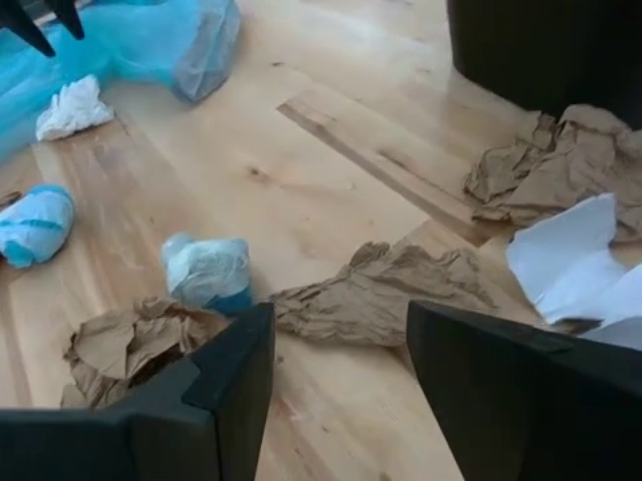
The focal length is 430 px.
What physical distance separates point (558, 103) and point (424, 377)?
0.22m

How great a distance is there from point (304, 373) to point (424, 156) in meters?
0.15

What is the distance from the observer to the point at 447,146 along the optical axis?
27.4 cm

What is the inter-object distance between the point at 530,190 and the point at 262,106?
21.6 centimetres

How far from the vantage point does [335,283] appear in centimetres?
21.2

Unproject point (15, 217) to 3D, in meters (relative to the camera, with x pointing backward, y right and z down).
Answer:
(-0.264, -0.195, -0.015)

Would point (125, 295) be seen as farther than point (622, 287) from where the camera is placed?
Yes

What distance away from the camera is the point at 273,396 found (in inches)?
7.49

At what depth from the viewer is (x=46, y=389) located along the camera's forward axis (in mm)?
213

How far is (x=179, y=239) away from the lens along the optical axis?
0.708 feet

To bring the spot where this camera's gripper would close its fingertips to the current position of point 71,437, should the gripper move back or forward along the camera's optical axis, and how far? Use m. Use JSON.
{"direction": "back", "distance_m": 0.075}

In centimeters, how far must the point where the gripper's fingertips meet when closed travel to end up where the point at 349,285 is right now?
10.0

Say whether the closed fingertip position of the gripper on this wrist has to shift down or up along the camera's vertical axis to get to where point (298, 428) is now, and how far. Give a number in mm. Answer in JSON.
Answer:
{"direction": "down", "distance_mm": 59}

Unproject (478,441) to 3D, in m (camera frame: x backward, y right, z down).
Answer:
(-0.076, 0.027, 0.035)

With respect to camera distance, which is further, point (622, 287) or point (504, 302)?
point (504, 302)

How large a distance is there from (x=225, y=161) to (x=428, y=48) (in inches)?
7.44

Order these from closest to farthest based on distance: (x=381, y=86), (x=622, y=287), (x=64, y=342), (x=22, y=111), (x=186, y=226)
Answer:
(x=622, y=287)
(x=64, y=342)
(x=186, y=226)
(x=381, y=86)
(x=22, y=111)

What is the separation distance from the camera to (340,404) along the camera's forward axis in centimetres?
18.3

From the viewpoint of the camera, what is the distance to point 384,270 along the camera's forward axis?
20.4 centimetres

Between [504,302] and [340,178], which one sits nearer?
[504,302]

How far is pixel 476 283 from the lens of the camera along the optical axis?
195 millimetres

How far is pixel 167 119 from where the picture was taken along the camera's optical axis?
362mm

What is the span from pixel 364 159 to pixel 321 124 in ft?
0.17

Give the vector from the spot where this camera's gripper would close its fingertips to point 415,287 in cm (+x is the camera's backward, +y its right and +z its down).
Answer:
(-8.8, 3.7, 0.2)

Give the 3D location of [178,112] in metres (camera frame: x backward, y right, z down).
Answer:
(-0.365, -0.122, -0.109)

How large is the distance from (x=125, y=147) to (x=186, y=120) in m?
0.06

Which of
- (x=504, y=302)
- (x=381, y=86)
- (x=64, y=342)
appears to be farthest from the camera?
(x=381, y=86)
